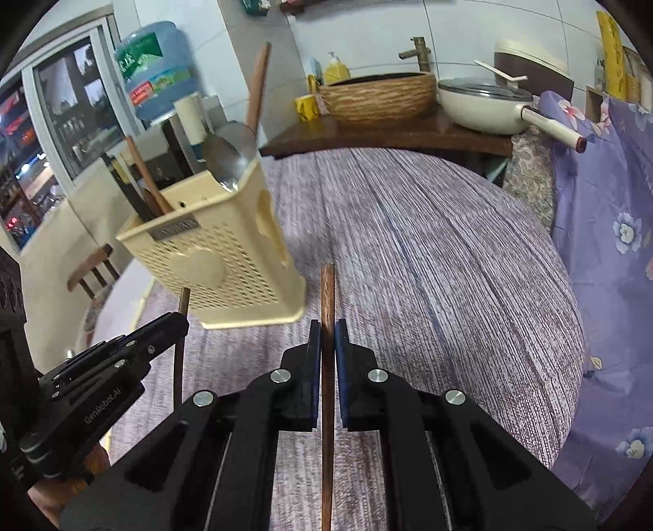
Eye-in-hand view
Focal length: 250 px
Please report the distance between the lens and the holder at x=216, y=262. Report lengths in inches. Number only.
7.3
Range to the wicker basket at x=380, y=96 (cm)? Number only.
53.6
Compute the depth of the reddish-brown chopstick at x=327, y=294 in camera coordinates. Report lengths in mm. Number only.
129
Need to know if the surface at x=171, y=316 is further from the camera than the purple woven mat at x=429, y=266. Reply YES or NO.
NO
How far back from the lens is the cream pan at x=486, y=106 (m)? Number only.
0.400
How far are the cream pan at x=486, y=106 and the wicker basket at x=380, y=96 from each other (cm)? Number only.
27.2
